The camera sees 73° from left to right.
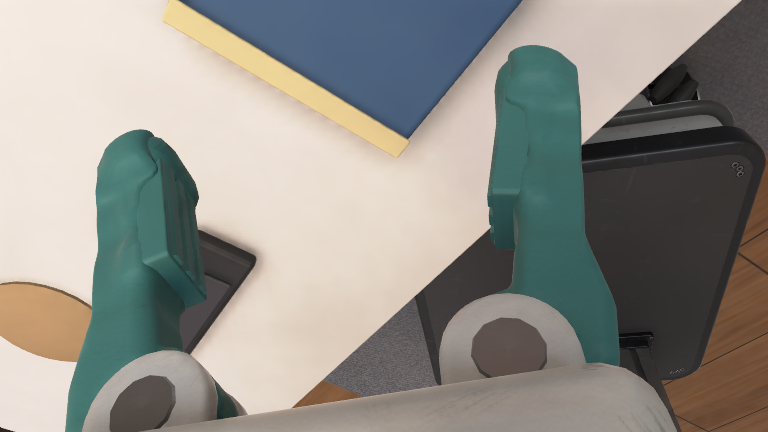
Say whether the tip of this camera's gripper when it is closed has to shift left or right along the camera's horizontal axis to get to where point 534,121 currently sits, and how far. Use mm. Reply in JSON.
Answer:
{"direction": "right", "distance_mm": 39}

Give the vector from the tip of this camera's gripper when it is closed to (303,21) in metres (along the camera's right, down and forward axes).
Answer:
(-0.031, -0.081, 0.149)

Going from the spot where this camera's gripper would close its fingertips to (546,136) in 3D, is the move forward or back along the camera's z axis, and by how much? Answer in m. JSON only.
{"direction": "back", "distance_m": 0.028}

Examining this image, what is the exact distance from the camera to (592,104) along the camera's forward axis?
1.057 ft

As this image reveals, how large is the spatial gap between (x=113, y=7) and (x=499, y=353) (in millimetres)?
320

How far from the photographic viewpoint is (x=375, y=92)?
294mm

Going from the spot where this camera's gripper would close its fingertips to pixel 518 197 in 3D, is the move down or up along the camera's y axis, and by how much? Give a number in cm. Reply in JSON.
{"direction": "down", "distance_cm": 1.8}

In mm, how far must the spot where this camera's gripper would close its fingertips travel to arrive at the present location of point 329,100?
181

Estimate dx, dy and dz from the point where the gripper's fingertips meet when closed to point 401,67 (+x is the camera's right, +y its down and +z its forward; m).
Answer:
(0.021, -0.061, 0.163)

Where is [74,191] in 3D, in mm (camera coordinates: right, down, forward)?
(-234, -18, 390)

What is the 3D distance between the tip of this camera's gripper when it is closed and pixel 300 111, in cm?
22.4

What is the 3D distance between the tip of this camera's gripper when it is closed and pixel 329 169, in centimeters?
24.6

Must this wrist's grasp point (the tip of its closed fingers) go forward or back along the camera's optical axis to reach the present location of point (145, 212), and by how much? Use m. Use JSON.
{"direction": "back", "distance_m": 0.020}

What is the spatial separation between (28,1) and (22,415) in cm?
54.1

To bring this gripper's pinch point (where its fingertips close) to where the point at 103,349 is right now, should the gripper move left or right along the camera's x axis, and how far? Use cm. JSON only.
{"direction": "left", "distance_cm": 3.3}

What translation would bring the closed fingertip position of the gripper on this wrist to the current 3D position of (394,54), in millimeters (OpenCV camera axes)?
(17, -66, 158)

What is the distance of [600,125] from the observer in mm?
331

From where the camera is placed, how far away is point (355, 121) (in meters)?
0.303

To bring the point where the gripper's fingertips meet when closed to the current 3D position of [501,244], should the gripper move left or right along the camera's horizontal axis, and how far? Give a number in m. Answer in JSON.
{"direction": "right", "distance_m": 0.033}
